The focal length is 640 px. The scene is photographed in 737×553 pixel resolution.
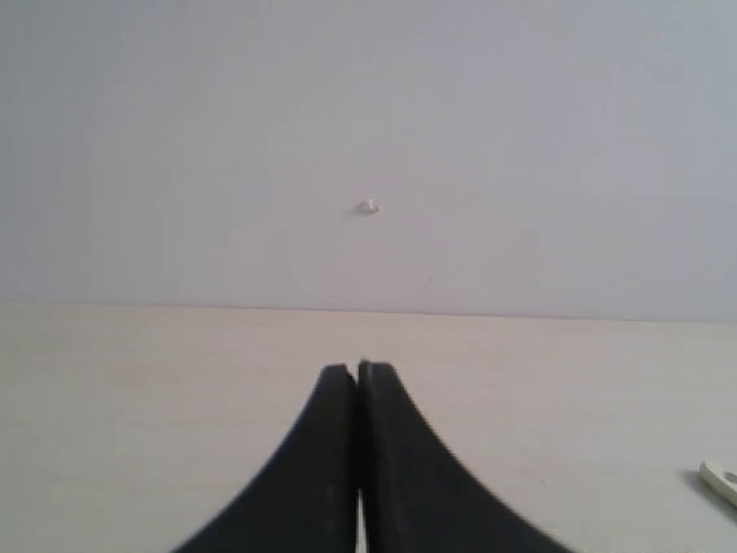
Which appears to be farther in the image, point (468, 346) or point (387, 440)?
point (468, 346)

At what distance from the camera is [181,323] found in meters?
0.66

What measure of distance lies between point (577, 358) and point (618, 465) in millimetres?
178

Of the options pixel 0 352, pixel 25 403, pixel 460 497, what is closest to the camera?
pixel 460 497

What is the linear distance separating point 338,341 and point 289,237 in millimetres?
121

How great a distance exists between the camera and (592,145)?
672 millimetres

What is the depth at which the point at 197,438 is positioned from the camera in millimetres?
490

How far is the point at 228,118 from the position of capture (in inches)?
23.84

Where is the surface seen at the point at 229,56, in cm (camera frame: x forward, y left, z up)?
(58.0, 12.9, 20.4)

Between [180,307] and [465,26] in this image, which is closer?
[465,26]

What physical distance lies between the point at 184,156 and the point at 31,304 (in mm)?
228

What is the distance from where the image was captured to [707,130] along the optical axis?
2.238 feet

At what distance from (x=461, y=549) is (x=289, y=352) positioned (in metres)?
0.57

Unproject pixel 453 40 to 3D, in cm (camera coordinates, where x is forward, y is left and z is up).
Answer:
(60.3, -8.2, 22.5)

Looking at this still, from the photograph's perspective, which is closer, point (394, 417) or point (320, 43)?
point (394, 417)

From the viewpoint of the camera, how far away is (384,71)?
606mm

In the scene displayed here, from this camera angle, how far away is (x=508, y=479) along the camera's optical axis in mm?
487

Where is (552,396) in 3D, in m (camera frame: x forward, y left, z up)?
(0.606, -0.170, -0.111)

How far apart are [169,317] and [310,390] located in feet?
0.64

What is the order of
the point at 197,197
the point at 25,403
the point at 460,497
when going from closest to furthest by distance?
the point at 460,497, the point at 25,403, the point at 197,197

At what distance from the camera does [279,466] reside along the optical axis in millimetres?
83

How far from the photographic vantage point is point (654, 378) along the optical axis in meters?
0.66

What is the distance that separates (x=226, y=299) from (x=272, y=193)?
0.438 ft
